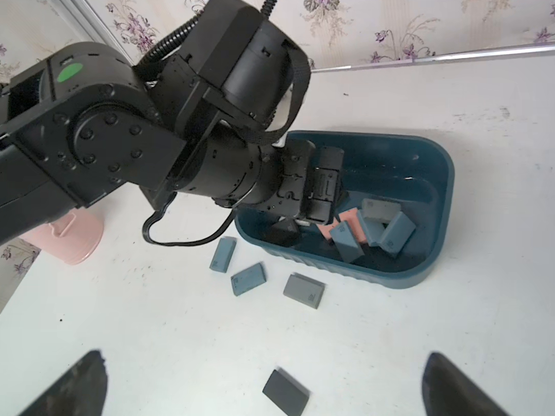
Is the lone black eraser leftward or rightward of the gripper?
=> Right.
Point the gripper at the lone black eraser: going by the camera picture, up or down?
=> Down.
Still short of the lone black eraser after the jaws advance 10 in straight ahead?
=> No.
